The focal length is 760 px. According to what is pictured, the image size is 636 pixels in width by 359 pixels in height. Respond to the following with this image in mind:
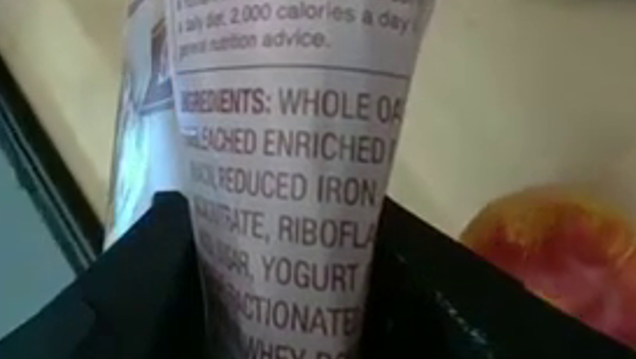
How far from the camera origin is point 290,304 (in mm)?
80

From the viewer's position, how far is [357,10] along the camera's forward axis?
0.249 feet

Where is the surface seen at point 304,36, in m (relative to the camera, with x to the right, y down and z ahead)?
(-0.002, -0.015, 0.076)

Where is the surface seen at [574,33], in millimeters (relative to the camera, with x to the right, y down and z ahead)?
(109, -64, 341)

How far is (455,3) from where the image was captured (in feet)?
1.197

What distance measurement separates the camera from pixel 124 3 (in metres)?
0.492

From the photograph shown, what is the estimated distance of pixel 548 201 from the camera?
1.017 ft

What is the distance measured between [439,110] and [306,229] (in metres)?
0.313

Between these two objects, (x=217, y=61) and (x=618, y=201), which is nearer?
(x=217, y=61)

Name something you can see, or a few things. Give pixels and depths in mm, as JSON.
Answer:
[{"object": "red apple", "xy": [571, 257], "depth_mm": 290}]

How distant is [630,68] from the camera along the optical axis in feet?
1.103

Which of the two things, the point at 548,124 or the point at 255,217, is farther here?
the point at 548,124

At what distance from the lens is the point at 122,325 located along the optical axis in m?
0.066

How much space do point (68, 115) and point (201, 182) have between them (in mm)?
503

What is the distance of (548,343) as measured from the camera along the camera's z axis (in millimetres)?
69

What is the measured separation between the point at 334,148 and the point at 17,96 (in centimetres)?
56.0

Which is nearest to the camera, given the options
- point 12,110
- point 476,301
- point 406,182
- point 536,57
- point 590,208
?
point 476,301

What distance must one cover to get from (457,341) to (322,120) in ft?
0.079
